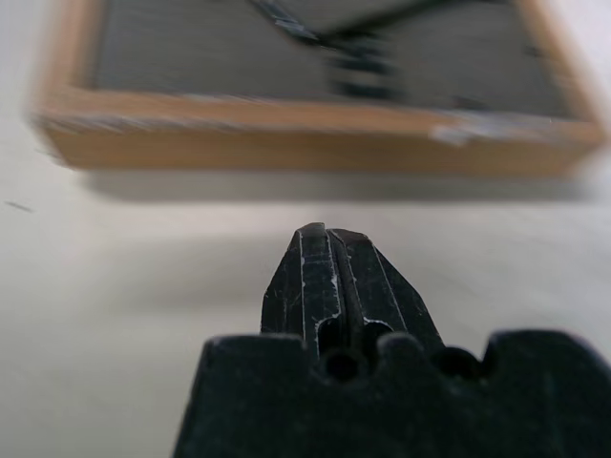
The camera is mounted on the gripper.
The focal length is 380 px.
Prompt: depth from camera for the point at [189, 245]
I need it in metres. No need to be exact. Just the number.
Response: 0.12

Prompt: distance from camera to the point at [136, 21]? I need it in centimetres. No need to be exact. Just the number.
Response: 13

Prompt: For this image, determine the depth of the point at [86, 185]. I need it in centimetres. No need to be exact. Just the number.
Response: 12

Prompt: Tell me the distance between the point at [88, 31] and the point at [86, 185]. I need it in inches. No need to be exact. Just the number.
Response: 2

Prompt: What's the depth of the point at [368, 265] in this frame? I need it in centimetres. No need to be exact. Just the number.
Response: 8

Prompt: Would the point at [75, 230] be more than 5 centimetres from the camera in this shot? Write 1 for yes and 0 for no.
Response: 1

